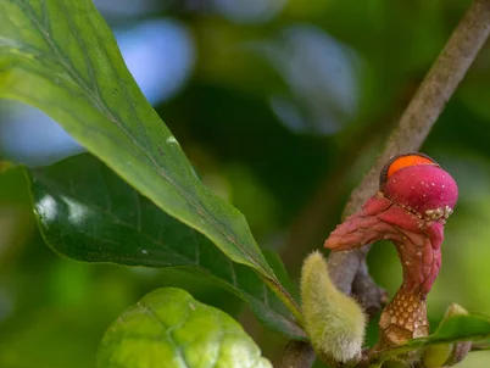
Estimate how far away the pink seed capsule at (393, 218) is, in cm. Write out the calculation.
Edges: (426, 155), (383, 347)
True size ≈ 3.1 cm
Size in the image = sqrt((426 - 383)^2 + (347 - 155)^2) = 197 px
Focal length ≈ 6350 px
Distance from the camera = focal length * true size / size in the image = 6350 * 3.1 / 197 = 99.9 cm
